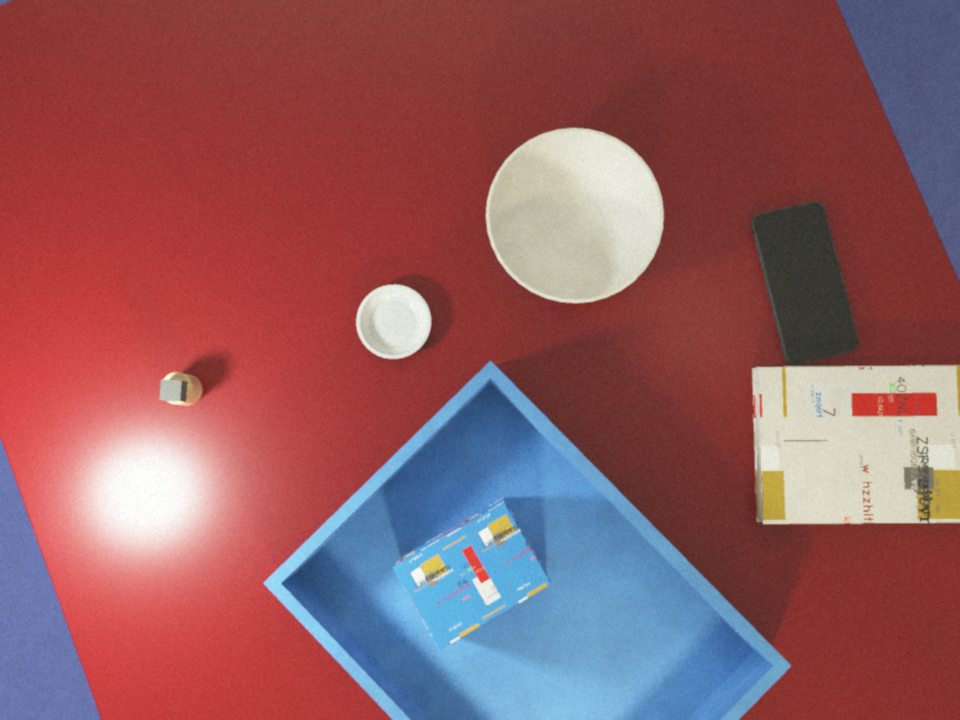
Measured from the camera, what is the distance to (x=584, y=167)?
1.089 metres

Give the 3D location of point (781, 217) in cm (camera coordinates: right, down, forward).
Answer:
(31.0, -14.6, 108.9)

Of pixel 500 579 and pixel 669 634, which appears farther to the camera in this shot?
pixel 669 634

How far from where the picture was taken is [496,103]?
43.69 inches

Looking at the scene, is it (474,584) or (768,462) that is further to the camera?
(768,462)

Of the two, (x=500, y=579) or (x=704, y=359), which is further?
(x=704, y=359)

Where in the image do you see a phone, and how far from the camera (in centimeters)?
(804,283), 108.3 centimeters

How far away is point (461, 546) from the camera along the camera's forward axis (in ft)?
3.228

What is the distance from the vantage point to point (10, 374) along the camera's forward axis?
1092 mm

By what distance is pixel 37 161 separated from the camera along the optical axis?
111.0cm

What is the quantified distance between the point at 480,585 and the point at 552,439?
152 mm

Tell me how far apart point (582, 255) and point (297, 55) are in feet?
1.204

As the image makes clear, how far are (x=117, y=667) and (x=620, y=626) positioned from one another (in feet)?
1.666

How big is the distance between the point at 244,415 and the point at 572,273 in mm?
366

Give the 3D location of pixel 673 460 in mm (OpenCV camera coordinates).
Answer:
(197, 102, 1078)

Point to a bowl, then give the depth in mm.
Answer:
(393, 321), 1088 mm

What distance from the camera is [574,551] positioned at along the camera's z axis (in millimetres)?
1069

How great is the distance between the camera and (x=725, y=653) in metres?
1.059

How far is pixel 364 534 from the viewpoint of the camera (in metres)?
1.072
